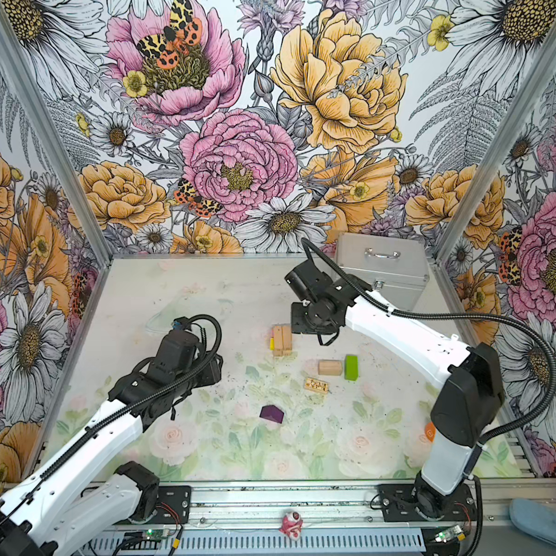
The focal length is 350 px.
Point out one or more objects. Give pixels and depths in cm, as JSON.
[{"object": "purple wood block", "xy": [274, 414], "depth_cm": 87.7}, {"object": "wide plain wood block", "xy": [326, 367], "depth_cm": 93.5}, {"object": "green wood block", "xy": [351, 363], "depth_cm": 94.5}, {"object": "cartoon printed wood block", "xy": [317, 386], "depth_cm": 91.7}]
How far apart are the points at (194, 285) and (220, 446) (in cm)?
51.7
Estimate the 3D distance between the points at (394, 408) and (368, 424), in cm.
8.3
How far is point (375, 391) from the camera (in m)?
0.931
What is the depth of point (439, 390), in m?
0.479
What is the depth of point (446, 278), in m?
1.245
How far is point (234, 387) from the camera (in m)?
0.933
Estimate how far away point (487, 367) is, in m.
0.497
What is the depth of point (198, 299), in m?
1.124
